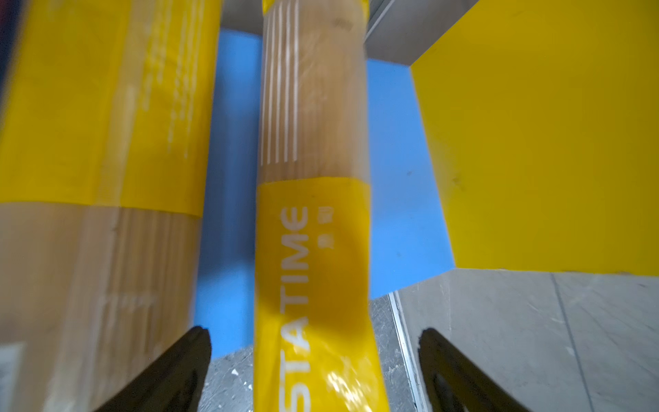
### Robot, how far are your fingertips from the yellow-ended PASTA TIME pack near (x=313, y=242)?
about 2 inches

